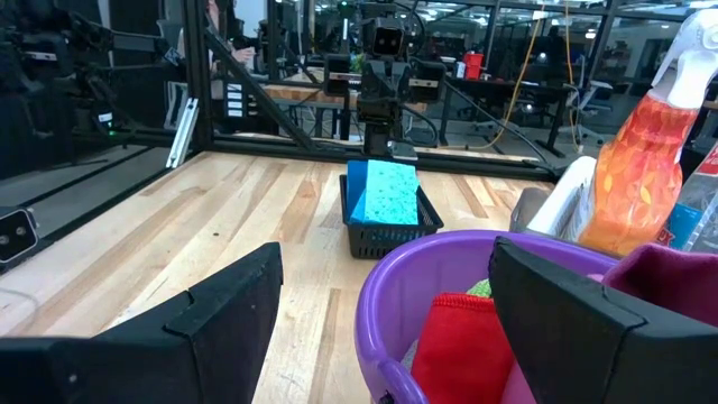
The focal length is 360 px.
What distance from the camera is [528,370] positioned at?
8.6 centimetres

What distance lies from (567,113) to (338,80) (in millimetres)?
4721

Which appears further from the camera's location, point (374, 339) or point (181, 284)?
point (181, 284)

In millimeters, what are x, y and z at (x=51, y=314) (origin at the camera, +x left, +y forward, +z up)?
(266, 315, -100)

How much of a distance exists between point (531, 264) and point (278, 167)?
64.5 cm

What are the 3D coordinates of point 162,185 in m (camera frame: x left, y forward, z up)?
(0.309, 0.578, 0.022)

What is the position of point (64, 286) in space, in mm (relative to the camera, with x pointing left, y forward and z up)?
(281, 348, -84)

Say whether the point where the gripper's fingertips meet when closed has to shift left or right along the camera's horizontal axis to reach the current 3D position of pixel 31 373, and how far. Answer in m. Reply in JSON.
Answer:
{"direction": "left", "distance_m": 0.041}

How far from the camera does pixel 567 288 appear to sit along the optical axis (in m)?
0.07

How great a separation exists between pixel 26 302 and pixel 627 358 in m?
0.44

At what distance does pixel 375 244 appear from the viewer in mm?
422

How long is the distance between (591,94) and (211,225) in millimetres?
5099

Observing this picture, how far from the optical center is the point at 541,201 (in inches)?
17.10

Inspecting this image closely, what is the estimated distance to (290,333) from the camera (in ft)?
1.04

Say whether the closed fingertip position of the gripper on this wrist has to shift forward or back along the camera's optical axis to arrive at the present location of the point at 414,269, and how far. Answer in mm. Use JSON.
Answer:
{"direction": "forward", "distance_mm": 90}

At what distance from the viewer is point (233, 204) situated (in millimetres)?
534

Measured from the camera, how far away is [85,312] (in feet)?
1.05

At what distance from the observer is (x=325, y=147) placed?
75.2 cm

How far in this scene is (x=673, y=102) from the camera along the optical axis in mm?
259

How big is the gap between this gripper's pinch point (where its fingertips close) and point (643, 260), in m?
0.08

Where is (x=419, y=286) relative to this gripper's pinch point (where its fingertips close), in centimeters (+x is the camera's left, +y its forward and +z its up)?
(-2.4, 9.5, -3.0)

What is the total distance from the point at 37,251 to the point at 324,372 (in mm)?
350

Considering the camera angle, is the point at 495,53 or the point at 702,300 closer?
the point at 702,300

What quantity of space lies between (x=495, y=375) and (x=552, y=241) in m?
0.10

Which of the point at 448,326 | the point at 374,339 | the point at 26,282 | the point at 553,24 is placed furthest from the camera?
the point at 553,24

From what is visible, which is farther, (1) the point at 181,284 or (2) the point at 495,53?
(2) the point at 495,53

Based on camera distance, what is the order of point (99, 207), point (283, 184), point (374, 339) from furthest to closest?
point (283, 184) → point (99, 207) → point (374, 339)
